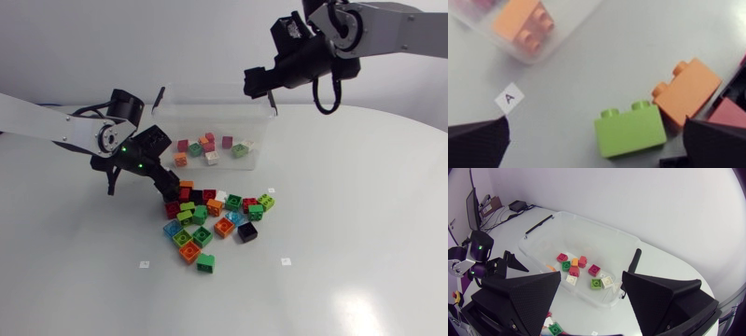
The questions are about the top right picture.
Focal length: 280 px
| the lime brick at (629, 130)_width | 0.020 meters |
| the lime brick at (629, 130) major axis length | 0.032 meters |
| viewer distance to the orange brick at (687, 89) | 0.129 meters |
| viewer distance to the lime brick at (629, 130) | 0.126 meters |
